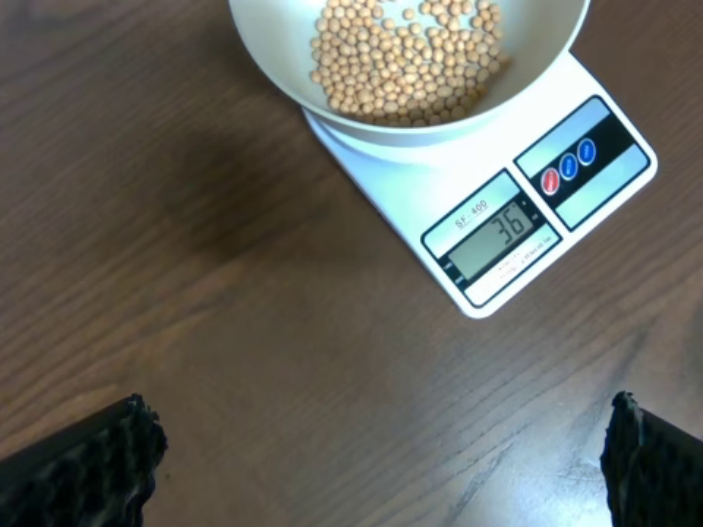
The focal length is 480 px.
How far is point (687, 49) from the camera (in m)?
0.312
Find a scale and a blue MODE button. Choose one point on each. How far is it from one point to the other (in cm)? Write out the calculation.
Scale: at (491, 198), depth ≈ 28.6 cm
Blue MODE button: at (585, 147), depth ≈ 28.9 cm
Difference across the image ≈ 6.6 cm
Depth difference = 28.9 − 28.6 = 0.3 cm
Distance = √(difference across the image² + depth difference²) = √(6.6² + 0.3²) = 6.6 cm
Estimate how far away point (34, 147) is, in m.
0.324
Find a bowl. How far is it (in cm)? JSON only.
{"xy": [276, 22], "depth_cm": 25.5}
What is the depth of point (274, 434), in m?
0.292
